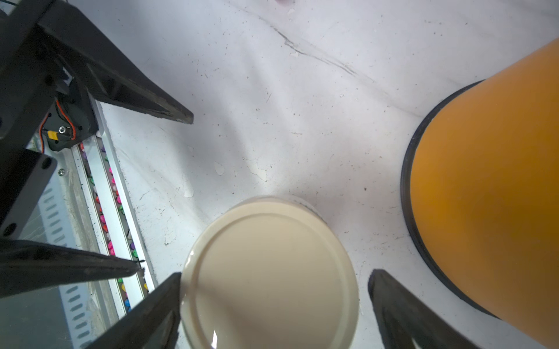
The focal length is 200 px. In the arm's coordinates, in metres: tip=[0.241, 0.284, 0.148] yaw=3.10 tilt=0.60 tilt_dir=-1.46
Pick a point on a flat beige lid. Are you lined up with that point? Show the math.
Flat beige lid: at (269, 272)
Where the gripper would land, going straight down: (277, 282)
Gap right in the image ≈ -0.003 m
Gap up in the image ≈ 0.007 m
Image right, in the arm's axes = (cos(yaw), sin(yaw)) = (cos(3.10), sin(3.10)) = (-0.999, 0.042)
Image up, in the arm's axes = (-sin(yaw), cos(yaw)) = (-0.042, -0.999)
Move = gap right * image right + gap up * image up = -0.003 * (-0.999, 0.042) + 0.007 * (-0.042, -0.999) = (0.003, -0.007) m
Goal = tip + move = (0.241, 0.284) + (0.003, -0.007) = (0.244, 0.277) m
Length of the move = sqrt(0.003^2 + (-0.007)^2) = 0.008 m
Lined up (within 0.02 m)? 0.008 < 0.02, so yes
